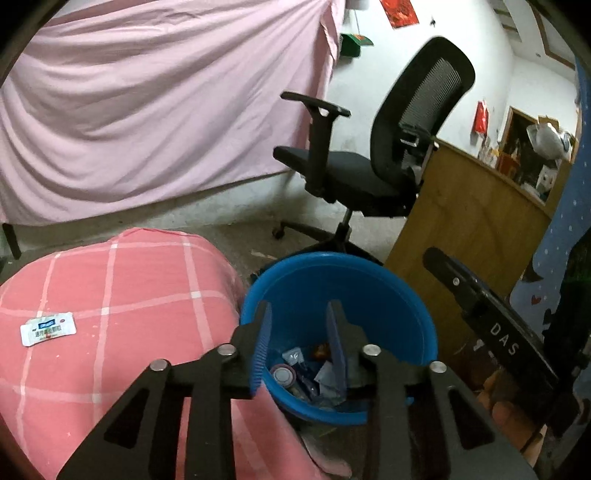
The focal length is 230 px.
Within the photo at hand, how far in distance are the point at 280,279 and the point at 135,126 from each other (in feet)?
2.81

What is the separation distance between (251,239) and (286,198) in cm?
30.8

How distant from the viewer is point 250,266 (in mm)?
976

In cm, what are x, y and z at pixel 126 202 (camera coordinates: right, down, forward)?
(-74.2, -20.2, 76.9)

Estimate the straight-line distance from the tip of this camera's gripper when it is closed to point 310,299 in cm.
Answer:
26.2

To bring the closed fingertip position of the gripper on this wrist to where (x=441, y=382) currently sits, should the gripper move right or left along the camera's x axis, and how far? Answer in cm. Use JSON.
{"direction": "right", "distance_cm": 4.8}

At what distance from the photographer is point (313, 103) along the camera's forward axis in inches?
19.08

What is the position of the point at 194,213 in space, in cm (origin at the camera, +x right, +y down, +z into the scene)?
(-50.8, -17.7, 103.6)

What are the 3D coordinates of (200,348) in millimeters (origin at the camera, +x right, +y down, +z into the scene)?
(-77, 80, 159)

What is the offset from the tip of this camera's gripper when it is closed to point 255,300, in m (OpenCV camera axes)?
(-0.051, 0.029, 0.144)

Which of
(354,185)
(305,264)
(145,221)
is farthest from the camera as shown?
(145,221)

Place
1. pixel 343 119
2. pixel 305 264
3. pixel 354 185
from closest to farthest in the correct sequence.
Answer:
1. pixel 305 264
2. pixel 354 185
3. pixel 343 119

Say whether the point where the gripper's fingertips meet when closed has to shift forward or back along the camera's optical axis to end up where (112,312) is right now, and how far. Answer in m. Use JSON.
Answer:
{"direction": "forward", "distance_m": 0.031}

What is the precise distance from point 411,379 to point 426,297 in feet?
2.02

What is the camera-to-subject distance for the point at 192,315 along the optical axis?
18.6 centimetres

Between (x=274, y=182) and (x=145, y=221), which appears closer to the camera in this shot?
(x=145, y=221)

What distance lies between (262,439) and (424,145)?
689mm

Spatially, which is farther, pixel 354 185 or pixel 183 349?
pixel 354 185

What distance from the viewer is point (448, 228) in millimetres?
488

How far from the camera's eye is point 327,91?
2.733ft

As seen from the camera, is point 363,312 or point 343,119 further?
point 343,119

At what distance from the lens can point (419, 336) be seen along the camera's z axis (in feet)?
0.88

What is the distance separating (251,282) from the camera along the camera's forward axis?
2.964ft

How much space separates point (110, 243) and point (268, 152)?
0.91 m

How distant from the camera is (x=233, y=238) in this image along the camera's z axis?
1.10 meters

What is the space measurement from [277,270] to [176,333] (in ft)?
0.59

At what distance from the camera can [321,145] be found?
1.777 ft
